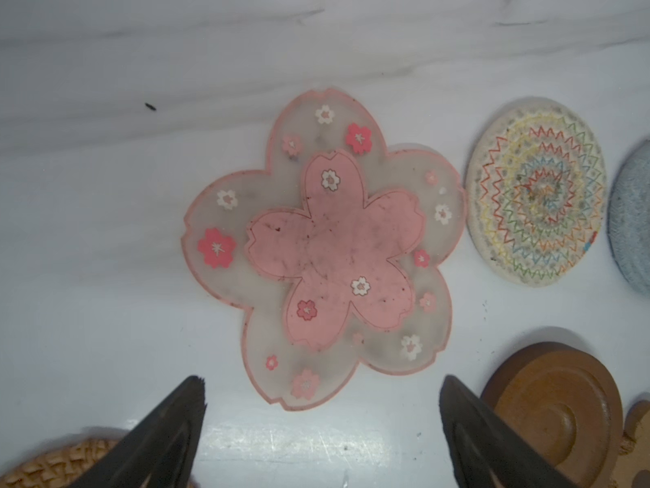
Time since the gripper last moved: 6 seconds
### How far back from the lens is the surface at (0,50) (mm)? Leave out the unit.
112

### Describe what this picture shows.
Seen from above, several mats and coaster-like items, including a flower-shaped one and a round brown one, lie on a pale surface, with two dark gripper fingers at the bottom edge.

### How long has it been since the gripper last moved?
The gripper last moved 6 seconds ago.

### Camera-to-surface at (79,141) range (mm)? Leave out the unit.
121

### Is the pink flower @ (328,249) further away from the camera than the surface at (98,470)?
yes

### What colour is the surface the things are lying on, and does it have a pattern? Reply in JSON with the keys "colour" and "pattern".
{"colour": "white", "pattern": "grey marble-like streaks"}

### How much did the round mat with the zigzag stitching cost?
Can't tell from the photo.

